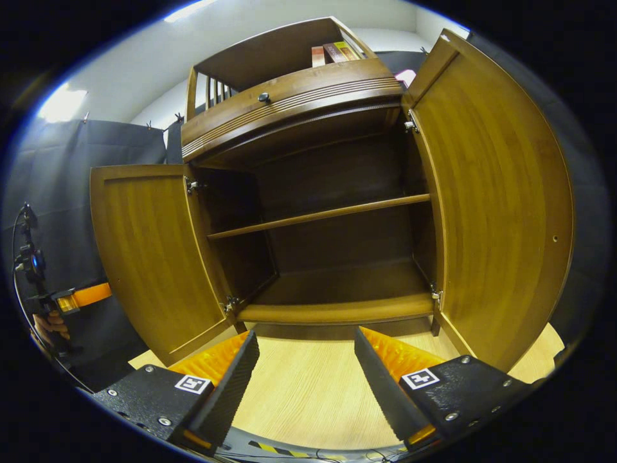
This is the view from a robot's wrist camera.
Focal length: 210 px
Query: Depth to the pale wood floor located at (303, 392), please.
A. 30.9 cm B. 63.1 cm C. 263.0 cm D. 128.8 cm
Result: A
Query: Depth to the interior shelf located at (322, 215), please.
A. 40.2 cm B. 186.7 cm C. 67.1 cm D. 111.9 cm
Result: A
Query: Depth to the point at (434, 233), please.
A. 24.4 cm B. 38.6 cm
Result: B
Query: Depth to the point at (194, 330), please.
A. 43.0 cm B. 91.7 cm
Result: A
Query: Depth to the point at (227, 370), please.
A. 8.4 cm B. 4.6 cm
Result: A
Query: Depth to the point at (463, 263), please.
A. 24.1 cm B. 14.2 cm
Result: A
